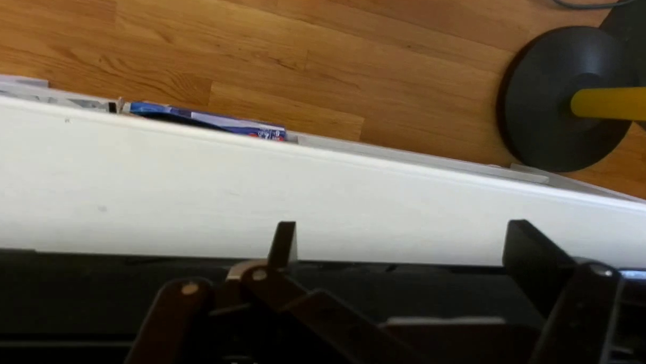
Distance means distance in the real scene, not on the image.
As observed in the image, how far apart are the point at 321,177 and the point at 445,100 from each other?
72.2 centimetres

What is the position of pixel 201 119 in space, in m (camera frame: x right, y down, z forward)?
(-0.214, -0.111, 0.693)

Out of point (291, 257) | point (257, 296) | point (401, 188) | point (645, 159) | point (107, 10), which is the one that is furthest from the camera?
point (645, 159)

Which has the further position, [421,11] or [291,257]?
[421,11]

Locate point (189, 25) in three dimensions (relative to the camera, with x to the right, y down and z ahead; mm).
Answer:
(-291, -343, 861)

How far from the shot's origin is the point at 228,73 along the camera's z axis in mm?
891

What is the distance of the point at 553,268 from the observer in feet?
0.411

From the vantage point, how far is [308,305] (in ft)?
0.302

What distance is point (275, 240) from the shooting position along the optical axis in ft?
0.444

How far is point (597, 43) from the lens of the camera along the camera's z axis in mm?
900

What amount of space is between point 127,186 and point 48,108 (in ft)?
0.251

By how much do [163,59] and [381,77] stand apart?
49.4cm

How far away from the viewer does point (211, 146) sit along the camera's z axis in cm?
29.6

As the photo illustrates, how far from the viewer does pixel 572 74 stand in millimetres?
901

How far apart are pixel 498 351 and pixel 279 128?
660 mm

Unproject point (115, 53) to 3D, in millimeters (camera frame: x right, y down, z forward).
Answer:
(-453, -280, 863)

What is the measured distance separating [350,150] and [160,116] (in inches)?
13.59

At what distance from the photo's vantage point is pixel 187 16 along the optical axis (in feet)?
2.808

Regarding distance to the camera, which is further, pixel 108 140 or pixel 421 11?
pixel 421 11

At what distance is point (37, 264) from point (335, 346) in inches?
10.33

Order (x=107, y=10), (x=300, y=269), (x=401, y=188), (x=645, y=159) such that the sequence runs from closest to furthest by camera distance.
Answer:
(x=300, y=269)
(x=401, y=188)
(x=107, y=10)
(x=645, y=159)

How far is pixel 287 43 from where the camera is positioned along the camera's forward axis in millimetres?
884

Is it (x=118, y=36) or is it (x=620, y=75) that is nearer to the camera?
(x=118, y=36)
